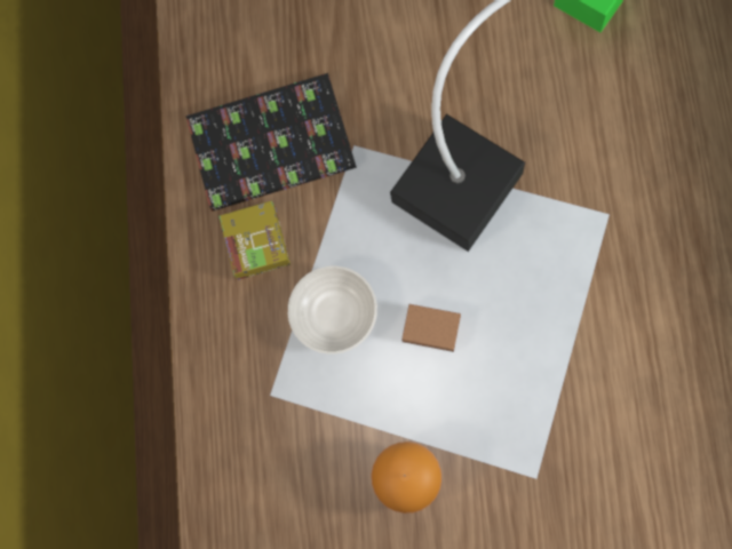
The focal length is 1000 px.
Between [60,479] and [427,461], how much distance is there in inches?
24.72

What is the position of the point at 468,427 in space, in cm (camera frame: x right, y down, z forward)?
(12.2, 18.3, 120.1)

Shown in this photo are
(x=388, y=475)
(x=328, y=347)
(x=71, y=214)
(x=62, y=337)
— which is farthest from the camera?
(x=71, y=214)

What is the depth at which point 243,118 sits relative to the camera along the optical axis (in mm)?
1307

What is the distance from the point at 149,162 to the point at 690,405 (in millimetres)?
1198

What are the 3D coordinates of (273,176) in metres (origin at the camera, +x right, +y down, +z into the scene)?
(-0.118, -0.125, 1.285)

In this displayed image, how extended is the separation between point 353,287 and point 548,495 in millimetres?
340

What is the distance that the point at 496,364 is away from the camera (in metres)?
1.216

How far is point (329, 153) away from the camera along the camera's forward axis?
4.218 ft

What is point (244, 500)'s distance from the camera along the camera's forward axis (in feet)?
3.947

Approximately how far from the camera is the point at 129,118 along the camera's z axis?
6.596ft

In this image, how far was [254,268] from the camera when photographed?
1.240m

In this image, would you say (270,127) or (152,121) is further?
(152,121)

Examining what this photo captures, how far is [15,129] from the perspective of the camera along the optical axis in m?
1.450

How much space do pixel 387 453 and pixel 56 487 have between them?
0.580m

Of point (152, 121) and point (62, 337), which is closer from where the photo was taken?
point (62, 337)

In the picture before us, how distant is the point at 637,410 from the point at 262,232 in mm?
502

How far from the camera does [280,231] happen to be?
49.69 inches

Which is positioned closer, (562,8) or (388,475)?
(388,475)

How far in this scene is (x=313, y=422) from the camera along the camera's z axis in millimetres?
1218

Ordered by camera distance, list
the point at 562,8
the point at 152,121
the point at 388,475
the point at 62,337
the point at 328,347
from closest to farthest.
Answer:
the point at 388,475, the point at 328,347, the point at 562,8, the point at 62,337, the point at 152,121

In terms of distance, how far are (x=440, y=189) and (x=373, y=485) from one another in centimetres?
36.4

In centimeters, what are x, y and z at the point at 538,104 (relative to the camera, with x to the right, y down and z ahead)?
(22.1, -21.8, 129.2)
